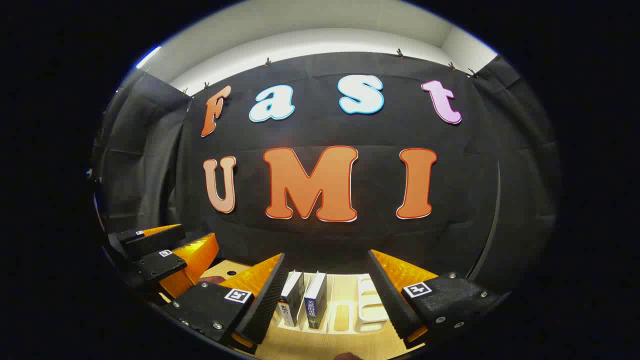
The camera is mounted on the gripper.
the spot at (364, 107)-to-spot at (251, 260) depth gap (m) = 0.179
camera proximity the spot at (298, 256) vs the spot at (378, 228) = spot at (378, 228)
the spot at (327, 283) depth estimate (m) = 0.454
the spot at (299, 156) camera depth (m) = 0.553
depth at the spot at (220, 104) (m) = 0.604
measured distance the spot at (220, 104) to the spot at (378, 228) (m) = 0.976
